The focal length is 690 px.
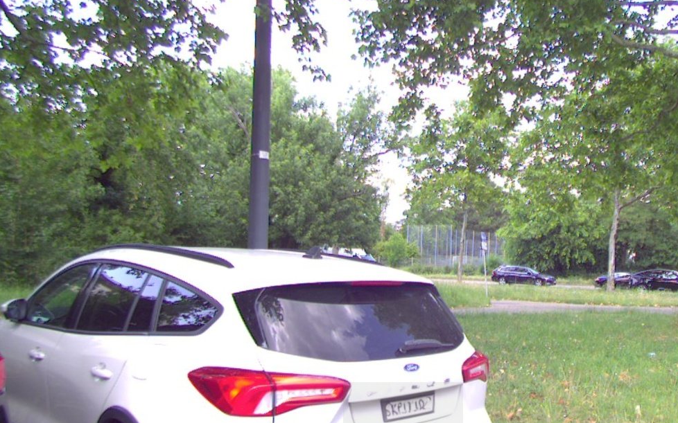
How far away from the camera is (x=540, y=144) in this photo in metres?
38.3

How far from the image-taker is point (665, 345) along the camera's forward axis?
31.8ft

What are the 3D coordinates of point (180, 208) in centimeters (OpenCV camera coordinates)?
(-554, -8, 2533)

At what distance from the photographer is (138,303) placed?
362cm

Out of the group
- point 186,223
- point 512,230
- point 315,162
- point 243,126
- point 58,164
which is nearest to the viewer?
point 58,164

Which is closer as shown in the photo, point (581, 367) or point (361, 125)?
point (581, 367)

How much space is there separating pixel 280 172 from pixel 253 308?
2349cm

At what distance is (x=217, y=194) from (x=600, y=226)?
44539 millimetres

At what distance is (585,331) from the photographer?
11.8m

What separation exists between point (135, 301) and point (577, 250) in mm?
62552

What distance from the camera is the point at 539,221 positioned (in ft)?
206

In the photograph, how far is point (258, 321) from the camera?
9.59 feet

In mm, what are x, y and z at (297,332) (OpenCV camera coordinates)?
(-168, 485, 2874)

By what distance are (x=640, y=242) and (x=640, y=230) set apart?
5.06 m

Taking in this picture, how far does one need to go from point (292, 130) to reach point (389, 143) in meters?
3.89

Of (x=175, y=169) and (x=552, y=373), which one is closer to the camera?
(x=552, y=373)

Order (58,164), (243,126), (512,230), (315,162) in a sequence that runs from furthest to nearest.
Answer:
(512,230), (243,126), (315,162), (58,164)

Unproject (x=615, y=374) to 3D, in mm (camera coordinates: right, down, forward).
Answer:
(3117, 1775, 7382)

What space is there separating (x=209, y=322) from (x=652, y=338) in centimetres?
997

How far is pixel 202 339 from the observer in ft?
10.0

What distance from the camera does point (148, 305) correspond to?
11.5 ft

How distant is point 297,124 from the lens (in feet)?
92.9

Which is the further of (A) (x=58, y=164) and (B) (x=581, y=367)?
(A) (x=58, y=164)
